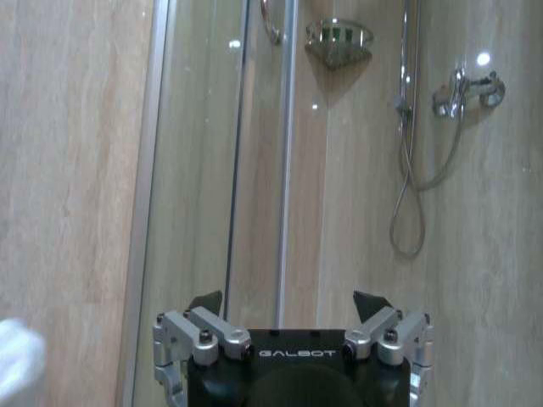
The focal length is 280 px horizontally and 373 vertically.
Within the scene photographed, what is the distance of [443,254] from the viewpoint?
94.4 cm

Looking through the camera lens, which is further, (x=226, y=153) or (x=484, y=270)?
(x=484, y=270)

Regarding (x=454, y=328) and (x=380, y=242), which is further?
(x=380, y=242)

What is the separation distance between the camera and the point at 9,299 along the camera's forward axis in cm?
53.7

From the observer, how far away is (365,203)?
114.6 centimetres

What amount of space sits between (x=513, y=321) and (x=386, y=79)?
77.1 centimetres

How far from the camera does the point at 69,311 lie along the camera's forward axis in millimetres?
600

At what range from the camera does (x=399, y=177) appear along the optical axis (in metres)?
1.066

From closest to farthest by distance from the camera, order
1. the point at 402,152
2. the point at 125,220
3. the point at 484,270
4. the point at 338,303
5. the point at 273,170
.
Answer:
1. the point at 273,170
2. the point at 125,220
3. the point at 484,270
4. the point at 402,152
5. the point at 338,303

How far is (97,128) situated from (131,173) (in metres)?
0.103

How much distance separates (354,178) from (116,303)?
938mm

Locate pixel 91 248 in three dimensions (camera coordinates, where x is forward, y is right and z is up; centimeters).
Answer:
(62.9, -42.0, -7.0)

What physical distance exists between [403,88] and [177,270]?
3.220ft

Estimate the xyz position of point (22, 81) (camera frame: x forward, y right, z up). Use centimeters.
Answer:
(54.9, -50.3, 19.0)

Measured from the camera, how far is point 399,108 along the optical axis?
3.495 ft

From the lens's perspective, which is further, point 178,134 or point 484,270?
point 484,270

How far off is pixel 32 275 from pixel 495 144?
127.5 centimetres

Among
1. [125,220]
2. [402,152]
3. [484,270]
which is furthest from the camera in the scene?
[402,152]

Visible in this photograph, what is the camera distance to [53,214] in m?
0.581

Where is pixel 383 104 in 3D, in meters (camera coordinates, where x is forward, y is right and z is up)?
(1.134, 0.456, 0.321)

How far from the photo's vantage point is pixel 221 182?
498 millimetres

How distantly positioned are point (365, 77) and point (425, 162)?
0.393 m

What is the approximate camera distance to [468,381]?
34.04 inches
